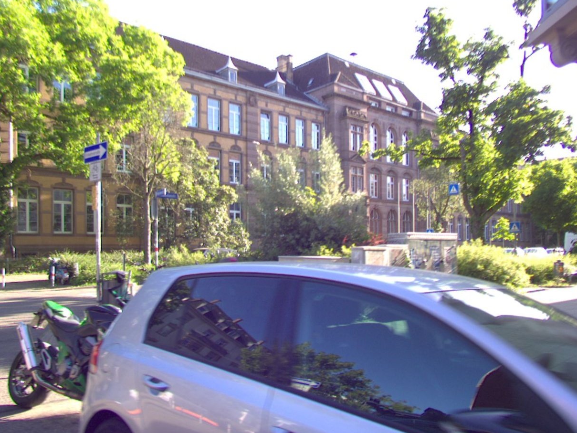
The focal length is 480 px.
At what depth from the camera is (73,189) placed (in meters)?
32.4

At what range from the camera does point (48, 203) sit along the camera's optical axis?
31250mm

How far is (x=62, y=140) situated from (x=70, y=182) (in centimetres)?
915

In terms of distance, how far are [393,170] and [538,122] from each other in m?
39.9

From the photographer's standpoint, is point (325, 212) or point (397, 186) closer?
point (325, 212)

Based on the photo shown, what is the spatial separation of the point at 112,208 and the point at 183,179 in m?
7.17

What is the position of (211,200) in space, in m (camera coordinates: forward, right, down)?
(34.36, -5.62, -1.13)

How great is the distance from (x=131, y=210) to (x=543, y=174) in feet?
93.3

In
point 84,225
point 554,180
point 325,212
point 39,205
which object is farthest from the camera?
point 39,205

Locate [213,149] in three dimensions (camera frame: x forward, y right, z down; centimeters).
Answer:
(4063, -645, -551)

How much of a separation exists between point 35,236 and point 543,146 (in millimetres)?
29002

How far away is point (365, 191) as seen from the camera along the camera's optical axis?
1074 centimetres

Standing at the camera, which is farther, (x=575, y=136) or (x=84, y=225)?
(x=84, y=225)

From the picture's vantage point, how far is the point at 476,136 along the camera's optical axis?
2419 cm

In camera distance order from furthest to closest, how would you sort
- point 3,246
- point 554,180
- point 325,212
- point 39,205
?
point 39,205
point 554,180
point 3,246
point 325,212

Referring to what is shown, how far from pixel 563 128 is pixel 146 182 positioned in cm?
1794

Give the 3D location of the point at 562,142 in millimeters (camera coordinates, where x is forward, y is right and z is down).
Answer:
(16676, 9249, -2410)

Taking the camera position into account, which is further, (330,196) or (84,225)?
(84,225)

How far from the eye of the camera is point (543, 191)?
30.0m

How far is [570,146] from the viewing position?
16434 millimetres

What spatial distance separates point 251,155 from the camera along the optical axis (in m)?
42.9

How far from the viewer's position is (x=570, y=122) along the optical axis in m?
17.7

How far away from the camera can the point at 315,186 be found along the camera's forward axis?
38.8 feet
